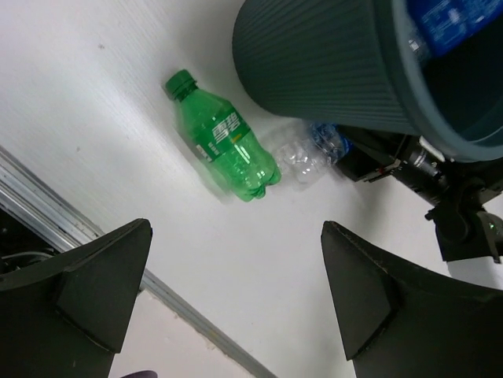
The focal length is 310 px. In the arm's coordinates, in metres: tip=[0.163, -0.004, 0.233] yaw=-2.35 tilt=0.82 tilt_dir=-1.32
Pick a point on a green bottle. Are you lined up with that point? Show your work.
Green bottle: pixel (224, 139)
Spot straight below the gripper: (144, 170)
Error right in the image ≈ 0.072 m
Error up in the image ≈ 0.035 m
Image right, in the arm's axes = (cos(yaw), sin(yaw)) = (cos(-2.35), sin(-2.35)) = (-0.703, -0.711)
Image up, in the arm's axes = (-sin(yaw), cos(yaw)) = (0.711, -0.703)
Move = error right × image right + error up × image up = 0.072 × (-0.703, -0.711) + 0.035 × (0.711, -0.703) = (-0.026, -0.076) m
New position = tip + move = (0.163, -0.004) + (-0.026, -0.076) = (0.137, -0.080) m
Length of the move = √((-0.026)² + (-0.076)²) = 0.080 m
Lined up (within 0.02 m)? 0.080 ≥ 0.02, so no
